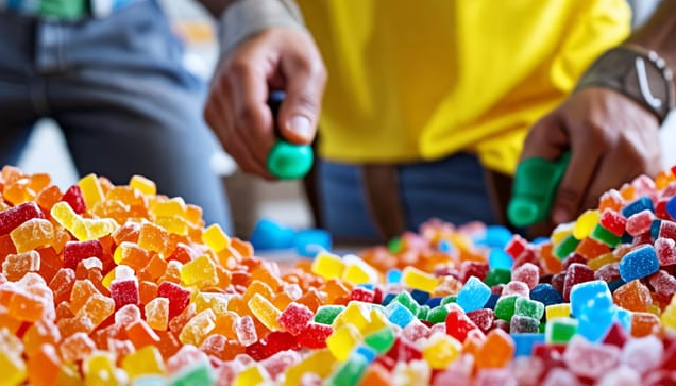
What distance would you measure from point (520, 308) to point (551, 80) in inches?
21.7

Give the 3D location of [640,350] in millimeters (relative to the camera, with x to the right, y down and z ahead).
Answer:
(102, 53, 271)

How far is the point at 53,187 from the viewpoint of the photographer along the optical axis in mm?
469

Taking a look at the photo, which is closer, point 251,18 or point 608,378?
point 608,378

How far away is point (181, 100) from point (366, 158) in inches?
12.4

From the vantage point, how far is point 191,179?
43.1 inches

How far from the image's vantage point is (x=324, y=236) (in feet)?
3.27

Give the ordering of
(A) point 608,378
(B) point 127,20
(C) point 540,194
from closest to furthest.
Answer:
1. (A) point 608,378
2. (C) point 540,194
3. (B) point 127,20

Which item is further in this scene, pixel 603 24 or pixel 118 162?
pixel 118 162

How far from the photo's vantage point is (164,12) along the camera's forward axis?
1.23m

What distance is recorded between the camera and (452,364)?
284 millimetres

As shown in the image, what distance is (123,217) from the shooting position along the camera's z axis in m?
0.49

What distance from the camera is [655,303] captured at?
1.28 ft

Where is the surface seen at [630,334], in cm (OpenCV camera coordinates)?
(12, 6, 32)

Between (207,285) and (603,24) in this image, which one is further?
(603,24)

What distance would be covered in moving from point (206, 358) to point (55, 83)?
0.83m

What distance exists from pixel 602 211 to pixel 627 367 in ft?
0.79

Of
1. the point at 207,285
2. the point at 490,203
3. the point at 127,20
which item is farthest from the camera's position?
the point at 127,20

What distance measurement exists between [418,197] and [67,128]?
48 cm

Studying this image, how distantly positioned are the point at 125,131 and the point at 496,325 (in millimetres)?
795

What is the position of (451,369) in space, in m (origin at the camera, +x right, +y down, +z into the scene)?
(0.04, 0.06, 0.27)

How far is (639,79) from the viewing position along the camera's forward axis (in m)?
0.67

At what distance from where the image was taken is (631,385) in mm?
226
